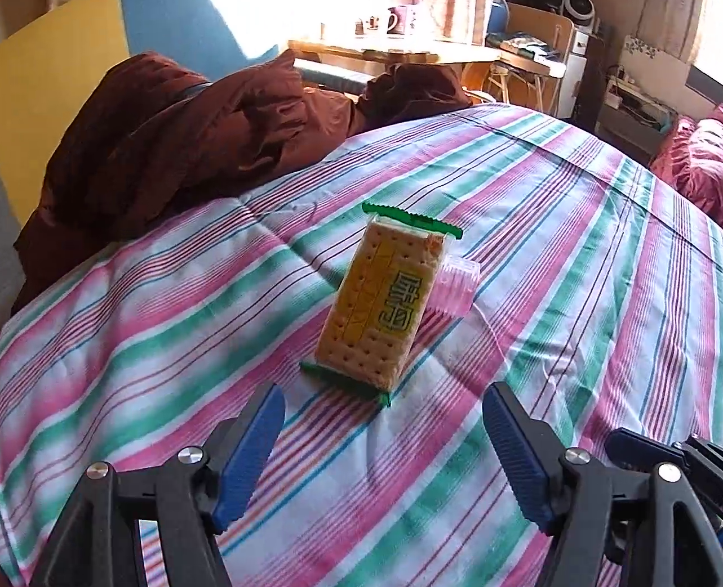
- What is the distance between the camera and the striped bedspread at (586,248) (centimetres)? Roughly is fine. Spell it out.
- twenty-seven centimetres
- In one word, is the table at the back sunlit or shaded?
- Sunlit
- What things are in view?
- Cracker packet, clear pinkish plastic item, striped bedspread, brown cover, wooden table, mugs, gripper fingers
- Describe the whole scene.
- A packet of crackers in clear wrapping with green ends lies on a striped bed, next to a small clear pinkish plastic item. A dark reddish-brown cover is bunched up at the back left, and a sunlit wooden table stands behind the bed. Dark gripper fingers reach in from the bottom edge.
